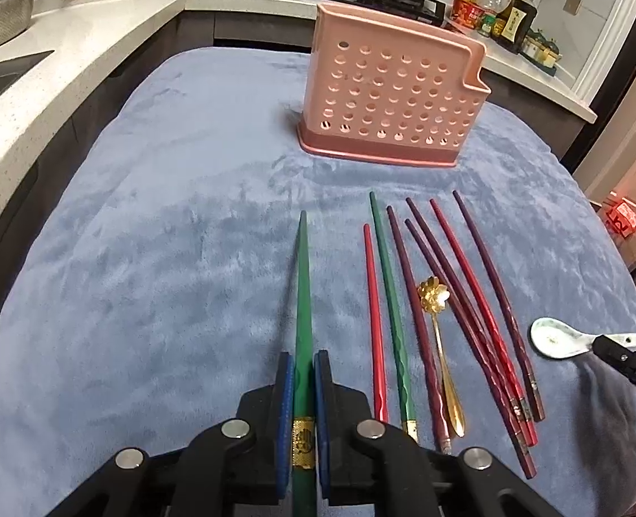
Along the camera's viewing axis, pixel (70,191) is 10.2 inches out.
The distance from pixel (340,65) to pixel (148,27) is 17.3 inches.
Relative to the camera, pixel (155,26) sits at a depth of 19.2 inches.
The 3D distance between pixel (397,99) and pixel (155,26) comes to 20.0 inches.
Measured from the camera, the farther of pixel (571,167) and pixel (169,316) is pixel (571,167).
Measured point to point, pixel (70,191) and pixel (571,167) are 59.0 inches apart.
